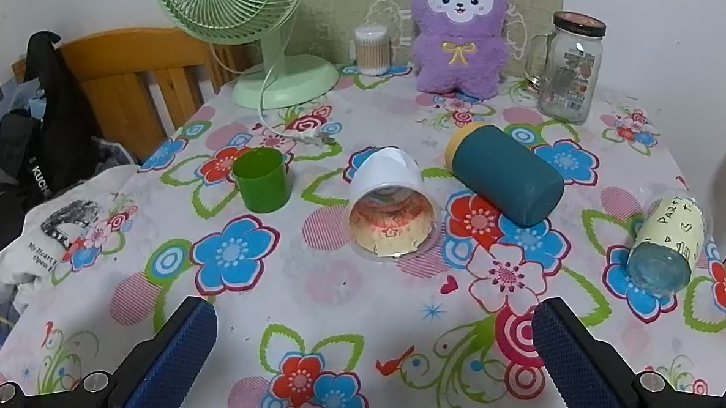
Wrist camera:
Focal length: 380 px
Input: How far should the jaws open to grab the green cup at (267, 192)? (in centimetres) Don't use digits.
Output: Five centimetres
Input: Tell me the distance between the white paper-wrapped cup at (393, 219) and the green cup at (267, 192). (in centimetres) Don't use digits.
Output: Twelve centimetres
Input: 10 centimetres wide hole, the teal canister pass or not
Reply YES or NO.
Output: YES
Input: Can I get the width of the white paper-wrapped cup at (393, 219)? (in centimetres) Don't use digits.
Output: Seven centimetres
